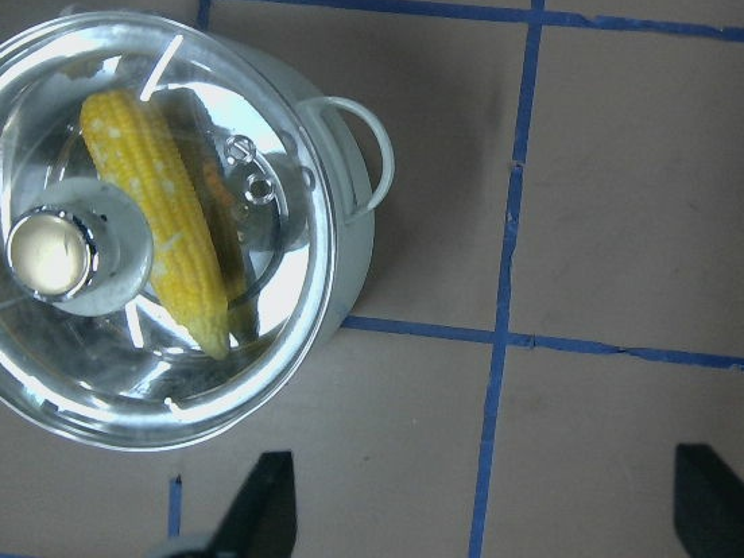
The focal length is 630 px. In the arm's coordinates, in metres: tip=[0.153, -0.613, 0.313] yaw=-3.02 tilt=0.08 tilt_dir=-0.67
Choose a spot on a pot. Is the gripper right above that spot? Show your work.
Pot: at (100, 365)
Spot straight below the gripper: (475, 288)
Offset right in the picture ≈ -0.237 m
Offset up in the picture ≈ -0.034 m
Picture right, in the arm's axes = (cos(yaw), sin(yaw)) = (cos(-3.02), sin(-3.02)) = (-0.993, -0.121)
Picture up, in the arm's axes = (-sin(yaw), cos(yaw)) = (0.121, -0.993)
Move = offset right × picture right + offset up × picture up = -0.237 × (-0.993, -0.121) + (-0.034) × (0.121, -0.993) = (0.231, 0.062) m
Target = tip + move = (0.153, -0.613) + (0.231, 0.062) = (0.384, -0.551) m
Length of the move = √(0.231² + 0.062²) = 0.239 m
Lined up (within 0.02 m)? 0.239 ≥ 0.02, so no
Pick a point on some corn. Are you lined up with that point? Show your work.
Corn: at (127, 136)
Spot straight below the gripper: (475, 288)
Offset right in the picture ≈ -0.208 m
Offset up in the picture ≈ 0.109 m
Picture right, in the arm's axes = (cos(yaw), sin(yaw)) = (cos(-3.02), sin(-3.02)) = (-0.993, -0.121)
Picture up, in the arm's axes = (-sin(yaw), cos(yaw)) = (0.121, -0.993)
Move = offset right × picture right + offset up × picture up = -0.208 × (-0.993, -0.121) + 0.109 × (0.121, -0.993) = (0.220, -0.083) m
Target = tip + move = (0.153, -0.613) + (0.220, -0.083) = (0.373, -0.696) m
Length of the move = √(0.220² + (-0.083)²) = 0.235 m
Lined up (within 0.02 m)? 0.235 ≥ 0.02, so no
